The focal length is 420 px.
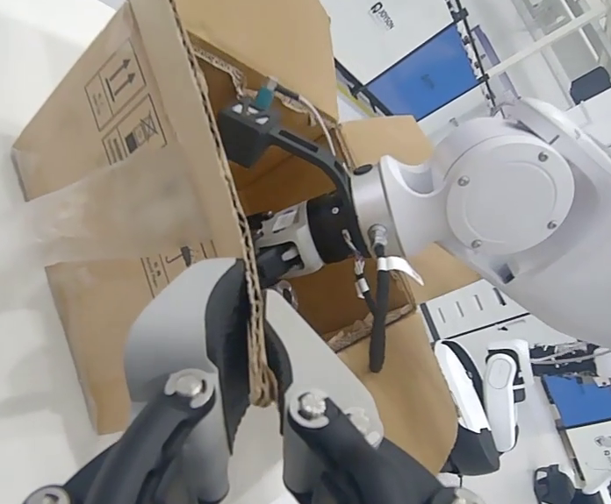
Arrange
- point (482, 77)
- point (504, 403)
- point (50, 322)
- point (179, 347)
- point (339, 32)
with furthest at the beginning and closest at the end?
point (482, 77) > point (339, 32) > point (504, 403) > point (50, 322) > point (179, 347)

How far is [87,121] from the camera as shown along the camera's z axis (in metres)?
0.252

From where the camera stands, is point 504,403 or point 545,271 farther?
point 504,403

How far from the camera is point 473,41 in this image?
4230mm

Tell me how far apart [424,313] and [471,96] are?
3.192 metres

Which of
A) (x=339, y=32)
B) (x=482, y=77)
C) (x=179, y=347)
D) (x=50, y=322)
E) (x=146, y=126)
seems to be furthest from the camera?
(x=482, y=77)

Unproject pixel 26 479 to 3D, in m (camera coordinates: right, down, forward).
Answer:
(-0.173, 0.141, 0.223)

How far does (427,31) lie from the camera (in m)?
3.792

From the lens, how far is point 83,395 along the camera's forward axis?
0.908 ft

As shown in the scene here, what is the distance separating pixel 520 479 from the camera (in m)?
3.694

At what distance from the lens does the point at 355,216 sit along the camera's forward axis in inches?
12.37

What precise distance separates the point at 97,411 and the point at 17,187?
0.612ft

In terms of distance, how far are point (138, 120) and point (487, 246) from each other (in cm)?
22.7

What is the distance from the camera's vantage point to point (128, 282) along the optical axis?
0.776ft

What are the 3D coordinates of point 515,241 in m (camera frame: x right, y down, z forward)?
(0.131, -0.006, 0.282)

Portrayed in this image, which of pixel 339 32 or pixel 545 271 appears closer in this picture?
pixel 545 271

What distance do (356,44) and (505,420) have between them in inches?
118.24

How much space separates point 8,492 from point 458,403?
7.280ft

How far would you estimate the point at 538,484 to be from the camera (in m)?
4.070

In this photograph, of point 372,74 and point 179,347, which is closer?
point 179,347

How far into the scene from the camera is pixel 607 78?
587.9cm

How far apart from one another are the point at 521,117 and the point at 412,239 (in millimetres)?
100

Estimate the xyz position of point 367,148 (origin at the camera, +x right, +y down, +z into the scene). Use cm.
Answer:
(6.8, -11.5, 50.0)
